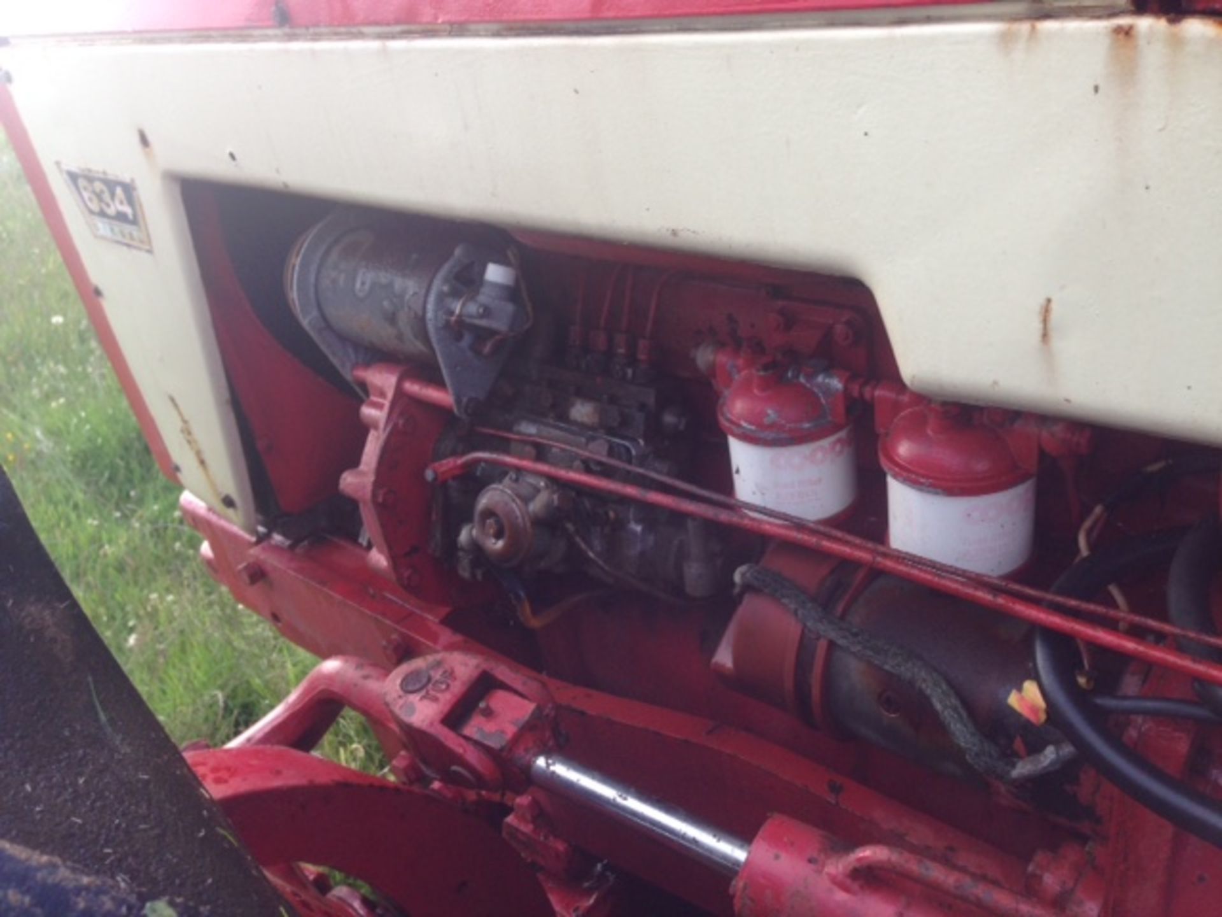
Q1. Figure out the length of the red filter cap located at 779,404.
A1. 0.083 meters

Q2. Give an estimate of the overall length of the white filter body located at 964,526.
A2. 0.093 meters

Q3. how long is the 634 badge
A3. 0.101 meters

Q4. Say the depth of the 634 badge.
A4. 1.482 meters

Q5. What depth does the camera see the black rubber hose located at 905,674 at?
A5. 1.155 meters

